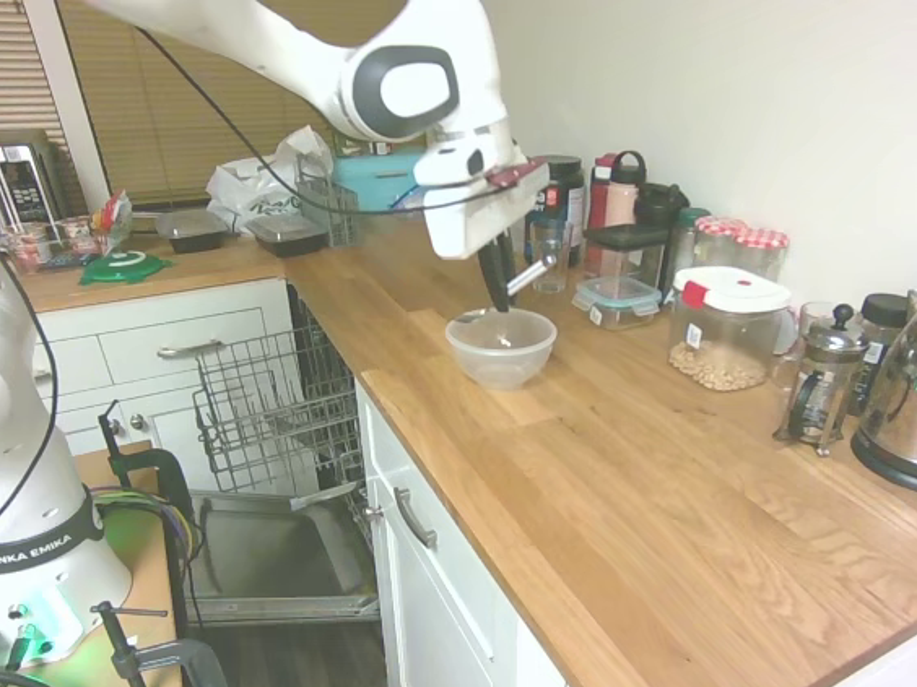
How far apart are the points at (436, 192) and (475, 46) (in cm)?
15.1
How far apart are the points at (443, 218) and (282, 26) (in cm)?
25.8
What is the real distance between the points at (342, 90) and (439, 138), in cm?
11.4
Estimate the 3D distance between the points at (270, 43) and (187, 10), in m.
0.13
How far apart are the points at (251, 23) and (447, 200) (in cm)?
26.2
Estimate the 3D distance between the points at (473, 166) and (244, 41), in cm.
26.2
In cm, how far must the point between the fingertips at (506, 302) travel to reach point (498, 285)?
3.5
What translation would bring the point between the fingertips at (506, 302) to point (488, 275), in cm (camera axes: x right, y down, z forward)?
-2.4, -3.1, -3.1
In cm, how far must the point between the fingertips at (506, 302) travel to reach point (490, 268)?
5.8
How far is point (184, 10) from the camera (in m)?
0.54
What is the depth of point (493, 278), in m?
0.80
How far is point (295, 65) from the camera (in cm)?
68.5
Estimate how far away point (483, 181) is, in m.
0.70
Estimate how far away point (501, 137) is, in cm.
70.2
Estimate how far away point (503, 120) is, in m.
0.71
